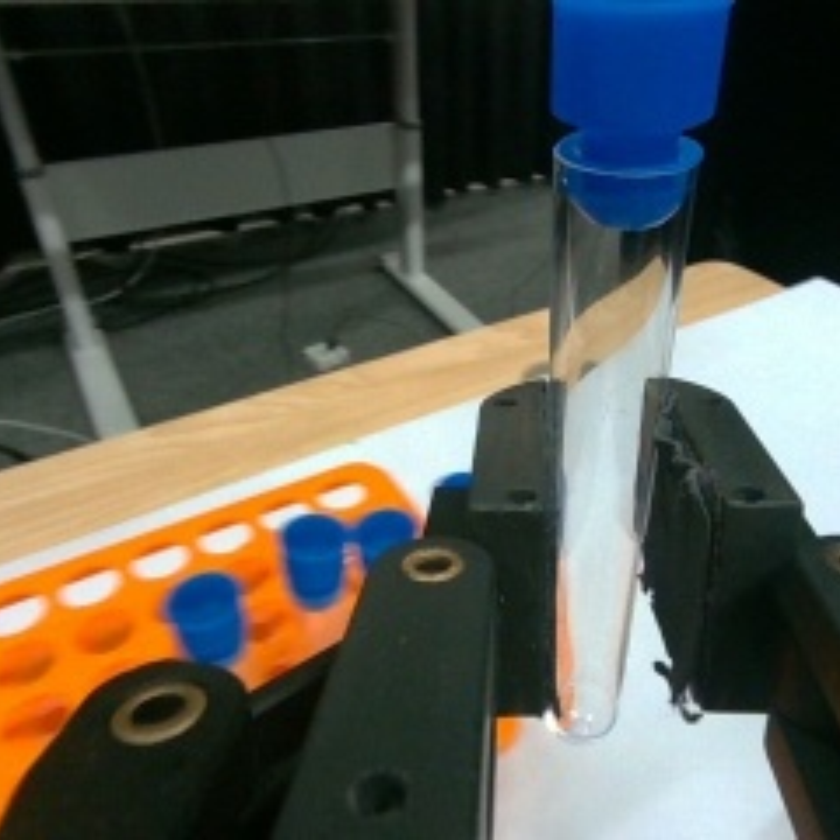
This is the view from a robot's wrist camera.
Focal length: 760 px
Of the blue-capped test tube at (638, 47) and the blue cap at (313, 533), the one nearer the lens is the blue-capped test tube.
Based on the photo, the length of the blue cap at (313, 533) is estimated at 22mm.
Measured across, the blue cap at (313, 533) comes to 12mm.
